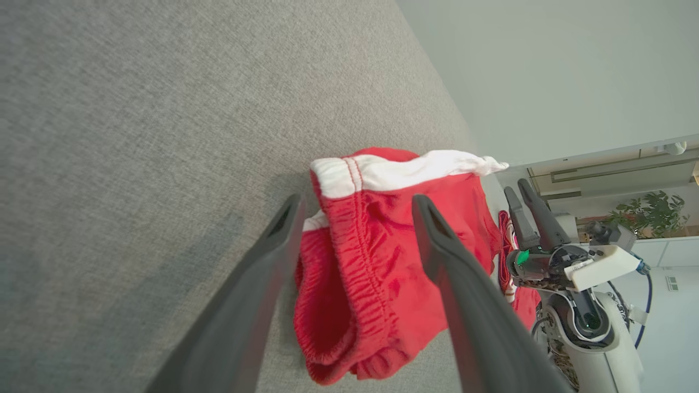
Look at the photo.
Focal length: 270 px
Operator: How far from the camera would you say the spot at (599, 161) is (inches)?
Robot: 103.5 in.
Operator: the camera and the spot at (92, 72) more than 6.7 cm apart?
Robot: Yes.
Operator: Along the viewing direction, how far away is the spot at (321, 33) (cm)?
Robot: 17.6 cm.
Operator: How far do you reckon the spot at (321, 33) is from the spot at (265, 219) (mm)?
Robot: 129 mm.
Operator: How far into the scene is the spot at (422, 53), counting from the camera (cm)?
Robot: 32.6 cm.
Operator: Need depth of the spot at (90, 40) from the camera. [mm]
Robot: 90 mm.
